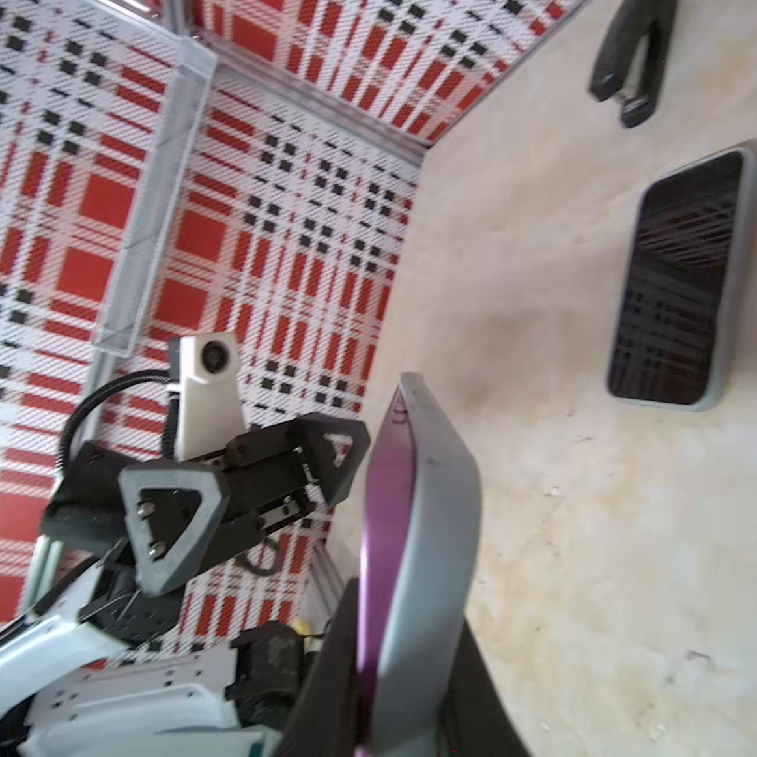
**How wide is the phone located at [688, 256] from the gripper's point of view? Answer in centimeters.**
Approximately 7 centimeters.

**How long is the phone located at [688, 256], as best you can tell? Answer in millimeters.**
Approximately 151 millimeters.

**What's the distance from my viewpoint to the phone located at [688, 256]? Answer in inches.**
Approximately 11 inches.

